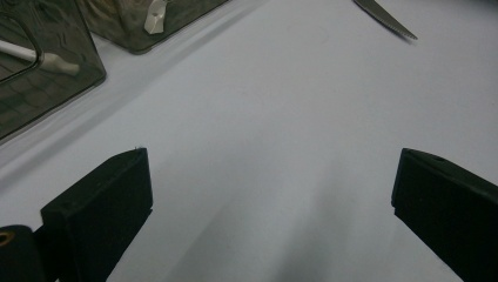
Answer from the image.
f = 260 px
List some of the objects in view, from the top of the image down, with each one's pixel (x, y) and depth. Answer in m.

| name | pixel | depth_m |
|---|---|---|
| silver metal piece | [156, 11] | 0.200 |
| transparent gray plastic tray | [121, 22] | 0.189 |
| transparent gray plastic tray | [48, 55] | 0.148 |

